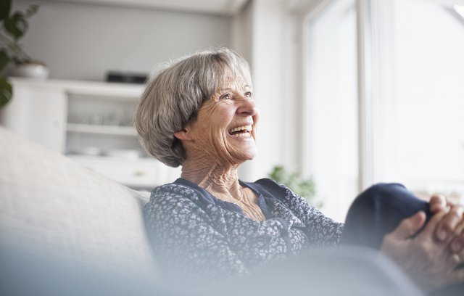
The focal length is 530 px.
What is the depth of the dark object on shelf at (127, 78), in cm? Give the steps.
Opposite edges: (105, 75), (148, 78)
True size ~ 39.7 cm
Apparent size = sqrt((148 - 105)**2 + (78 - 75)**2) = 43 px
Depth = focal length * true size / apparent size = 530 * 39.7 / 43 = 489.3 cm
